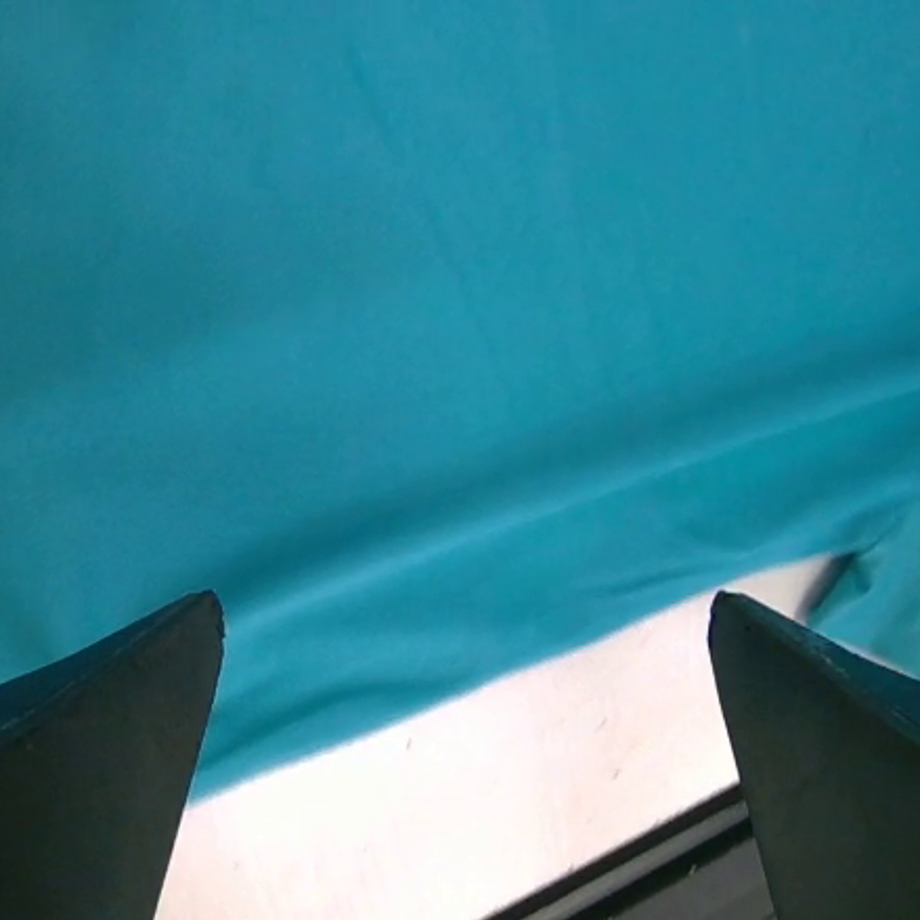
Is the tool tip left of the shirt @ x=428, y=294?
No
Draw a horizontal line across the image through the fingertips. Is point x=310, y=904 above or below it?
Below
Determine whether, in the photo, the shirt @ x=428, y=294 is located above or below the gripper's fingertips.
Above
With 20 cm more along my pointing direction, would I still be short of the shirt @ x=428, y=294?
No
